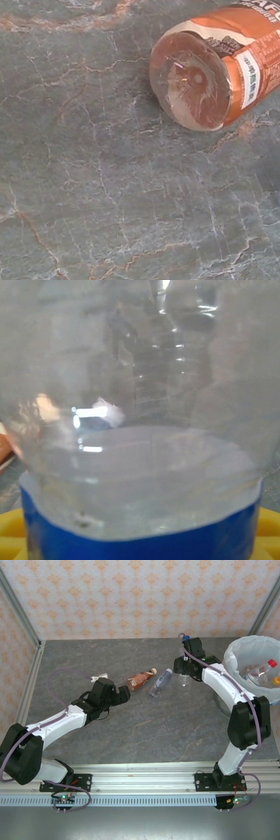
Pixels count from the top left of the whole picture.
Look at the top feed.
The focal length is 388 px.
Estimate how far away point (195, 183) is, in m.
0.232
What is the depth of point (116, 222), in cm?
20.6
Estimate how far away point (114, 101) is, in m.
0.224
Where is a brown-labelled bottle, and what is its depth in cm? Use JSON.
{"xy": [234, 72], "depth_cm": 18.2}
